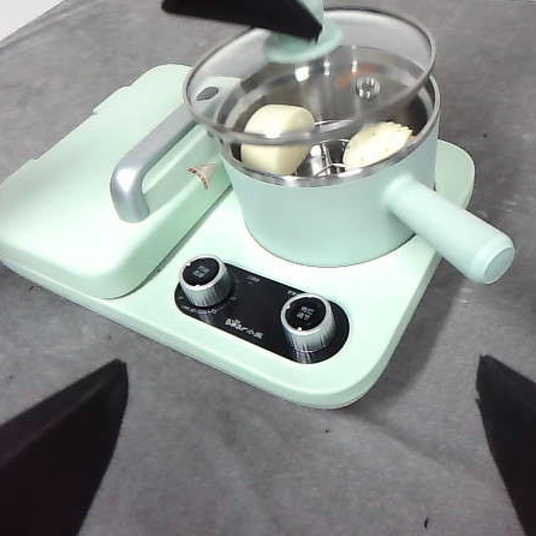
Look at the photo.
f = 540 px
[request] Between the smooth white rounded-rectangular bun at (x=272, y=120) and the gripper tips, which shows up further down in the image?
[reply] the gripper tips
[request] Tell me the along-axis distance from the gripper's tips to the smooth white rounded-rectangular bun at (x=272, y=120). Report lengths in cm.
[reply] 29.2
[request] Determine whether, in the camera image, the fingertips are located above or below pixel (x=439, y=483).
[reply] above
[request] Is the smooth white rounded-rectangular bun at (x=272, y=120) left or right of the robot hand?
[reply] left
